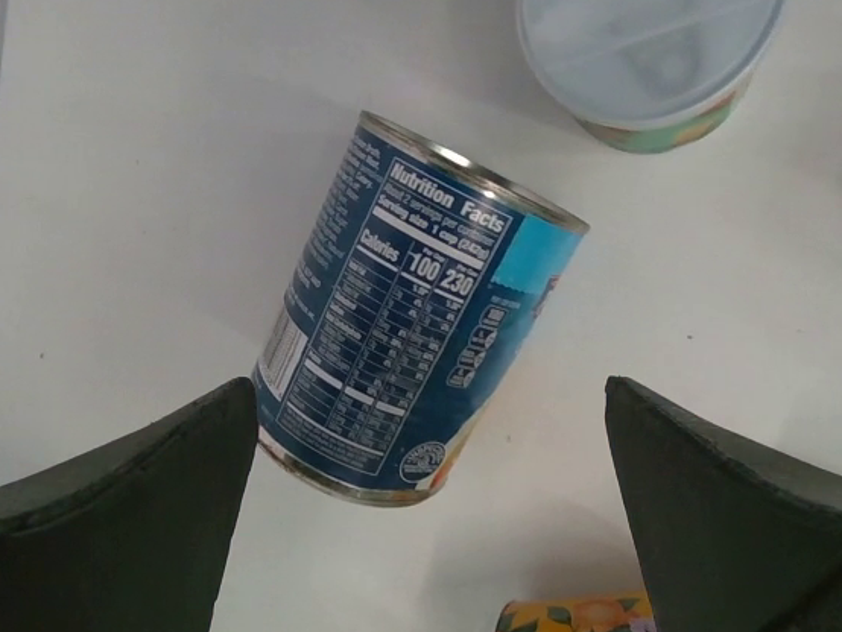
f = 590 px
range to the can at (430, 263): 168 millimetres.
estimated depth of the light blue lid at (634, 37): 154 millimetres.
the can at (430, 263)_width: 76 millimetres.
